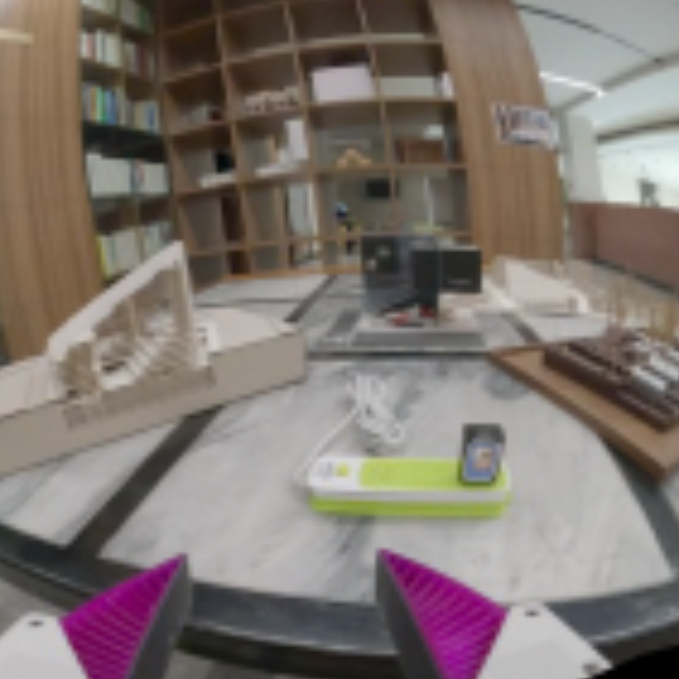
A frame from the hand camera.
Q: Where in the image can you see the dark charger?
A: 479,455
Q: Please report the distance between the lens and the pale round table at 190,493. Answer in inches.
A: 16.2
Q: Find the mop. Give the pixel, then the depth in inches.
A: not in the image
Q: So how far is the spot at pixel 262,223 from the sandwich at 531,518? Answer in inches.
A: no sandwich visible
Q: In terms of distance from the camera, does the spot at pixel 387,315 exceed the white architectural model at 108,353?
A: yes
